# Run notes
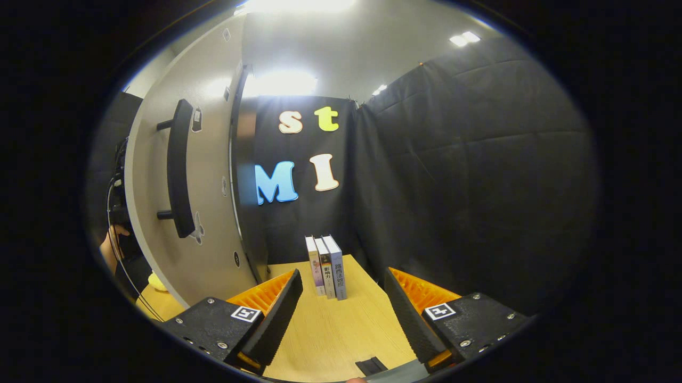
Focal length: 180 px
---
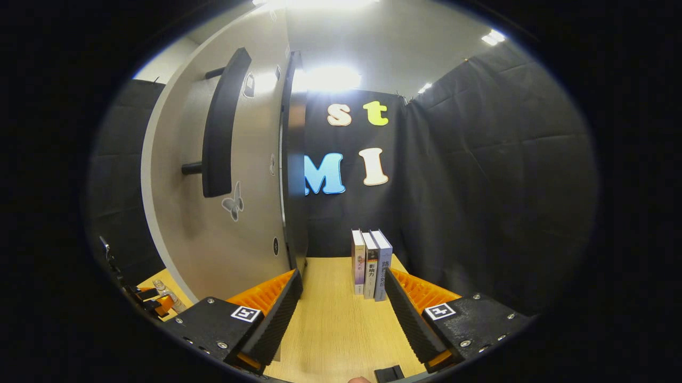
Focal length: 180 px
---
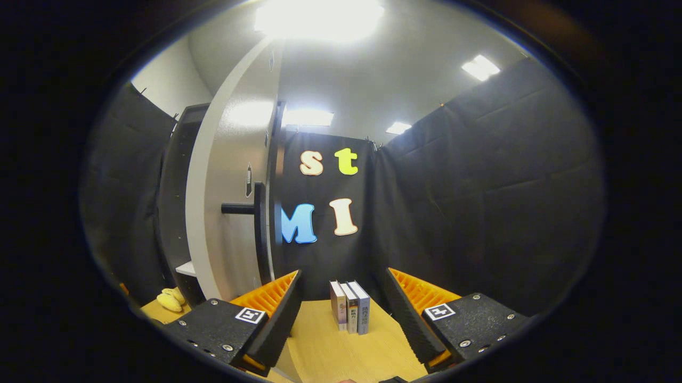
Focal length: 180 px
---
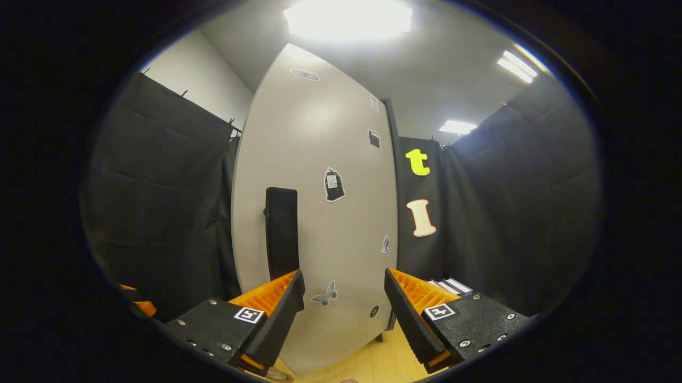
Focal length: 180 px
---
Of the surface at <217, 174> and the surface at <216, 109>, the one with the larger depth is the surface at <216, 109>.
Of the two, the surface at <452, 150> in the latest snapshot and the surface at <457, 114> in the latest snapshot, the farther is the surface at <457, 114> in the latest snapshot.
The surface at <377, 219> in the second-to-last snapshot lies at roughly 1198 millimeters from the camera.
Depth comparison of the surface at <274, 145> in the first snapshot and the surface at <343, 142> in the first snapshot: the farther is the surface at <343, 142> in the first snapshot.
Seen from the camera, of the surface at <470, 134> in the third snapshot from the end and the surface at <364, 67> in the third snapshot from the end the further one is the surface at <364, 67> in the third snapshot from the end.
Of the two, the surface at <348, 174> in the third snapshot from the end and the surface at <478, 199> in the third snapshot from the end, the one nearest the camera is the surface at <478, 199> in the third snapshot from the end.
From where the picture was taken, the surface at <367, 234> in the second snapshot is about 553 millimeters away.
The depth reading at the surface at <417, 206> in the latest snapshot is 1137 millimeters.
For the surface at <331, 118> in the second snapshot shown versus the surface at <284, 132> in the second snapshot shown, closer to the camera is the surface at <284, 132> in the second snapshot shown.
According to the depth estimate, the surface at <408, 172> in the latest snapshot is 1260 millimeters from the camera.
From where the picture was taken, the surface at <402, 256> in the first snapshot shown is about 878 millimeters away.
